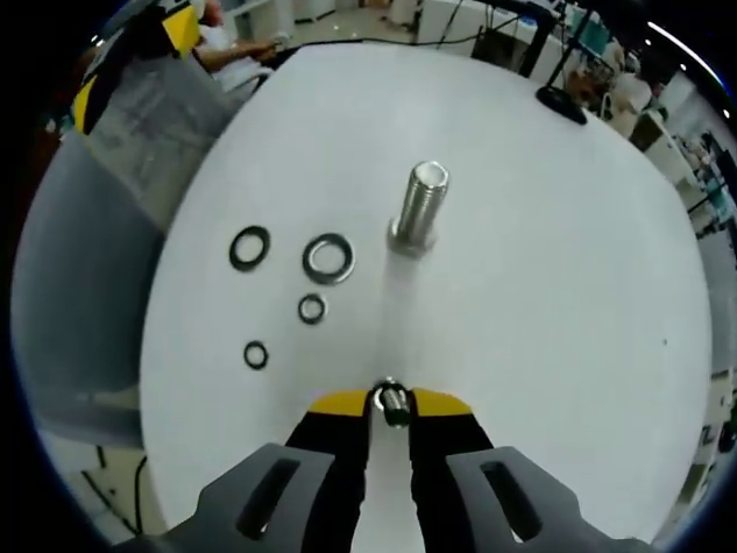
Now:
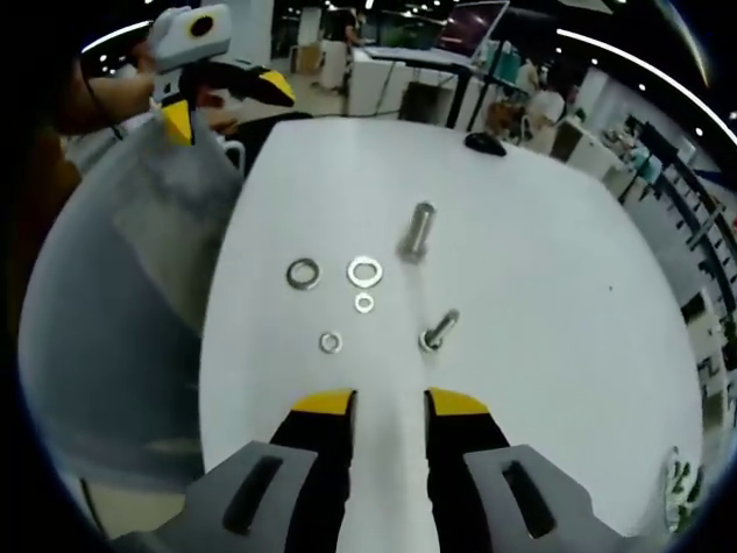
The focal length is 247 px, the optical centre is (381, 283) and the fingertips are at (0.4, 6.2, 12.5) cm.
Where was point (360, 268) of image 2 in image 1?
[325, 252]
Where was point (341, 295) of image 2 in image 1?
[288, 288]
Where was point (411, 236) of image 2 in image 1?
[410, 217]
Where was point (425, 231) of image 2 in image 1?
[430, 212]
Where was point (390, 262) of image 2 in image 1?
[374, 249]
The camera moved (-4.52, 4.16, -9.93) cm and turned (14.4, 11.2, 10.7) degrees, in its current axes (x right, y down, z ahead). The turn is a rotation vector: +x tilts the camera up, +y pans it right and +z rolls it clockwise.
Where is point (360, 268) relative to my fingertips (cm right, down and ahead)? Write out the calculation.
Match in image 1: (325, 252)
Lens distortion: small
Corrected for the turn = (325, 252) rotated by (-14.4, -11.2, -10.7) degrees = (271, 331)
Shift in x = 271 - 360 = -89 px
Pixels from centre = 271 - 381 = -110 px
Depth = (focal length * move right - pixels from centre * move ahead) / shift = (247 * (-4.52) - (-110) * (-9.93)) / (-89) = (-1116.44 - 1092.3) / (-89) = -2208.74 / (-89) = 24.8 cm
Right of the camera = (x - centre x) * depth / focal length = (360 - 381) * 24.8 / 247 = -2.1 cm
Down from the camera = (y - centre y) * depth / focal length = (268 - 283) * 24.8 / 247 = -1.5 cm
From the fingertips = (right, down, depth) - fingertips = (-2.1, -1.5, 24.8) - (0.4, 6.2, 12.5) = (-2.5, -7.7, 12.3) cm
Between the fingers? no
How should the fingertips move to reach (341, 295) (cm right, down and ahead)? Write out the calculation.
Match in image 1: (288, 288)
Lens distortion: small
Corrected for the turn = (288, 288) rotated by (-14.4, -11.2, -10.7) degrees = (231, 381)
Shift in x = 231 - 341 = -110 px
Pixels from centre = 231 - 381 = -150 px
Depth = (focal length * move right - pixels from centre * move ahead) / shift = (247 * (-4.52) - (-150) * (-9.93)) / (-110) = (-1116.44 - 1489.5) / (-110) = -2605.94 / (-110) = 23.7 cm
Right of the camera = (x - centre x) * depth / focal length = (341 - 381) * 23.7 / 247 = -3.8 cm
Down from the camera = (y - centre y) * depth / focal length = (295 - 283) * 23.7 / 247 = 1.2 cm
From the fingertips = (right, down, depth) - fingertips = (-3.8, 1.2, 23.7) - (0.4, 6.2, 12.5) = (-4.2, -5.0, 11.2) cm
Between the fingers? no
